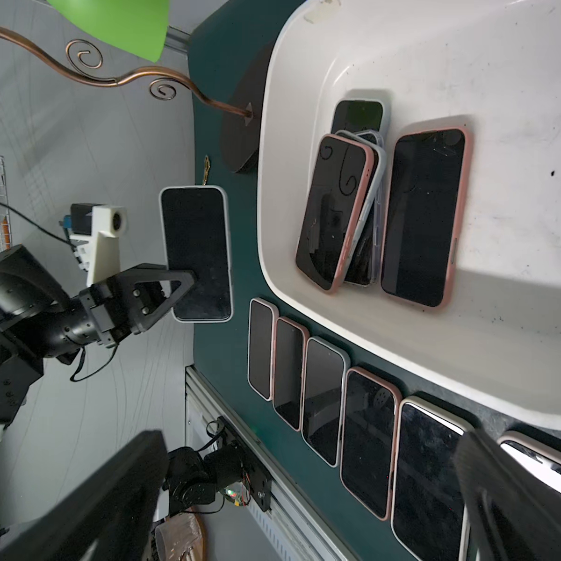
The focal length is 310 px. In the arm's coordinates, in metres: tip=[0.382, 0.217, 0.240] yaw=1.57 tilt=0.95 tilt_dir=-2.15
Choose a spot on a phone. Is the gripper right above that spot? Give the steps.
Phone: at (197, 253)
Spot straight below the gripper: (523, 348)
Error right in the picture: about -0.272 m
Error up in the picture: about 0.071 m
Picture right, in the arm's axes = (cos(yaw), sin(yaw)) = (cos(1.57), sin(1.57)) = (0.001, 1.000)
Picture up, in the arm's axes = (-sin(yaw), cos(yaw)) = (-1.000, 0.001)
Move = error right * picture right + error up * picture up = -0.272 * (0.001, 1.000) + 0.071 * (-1.000, 0.001) = (-0.071, -0.272) m
New position = tip + move = (0.382, 0.217) + (-0.071, -0.272) = (0.311, -0.055) m
Length of the move = sqrt((-0.071)^2 + (-0.272)^2) = 0.281 m
Lined up (within 0.02 m)? 0.281 >= 0.02, so no
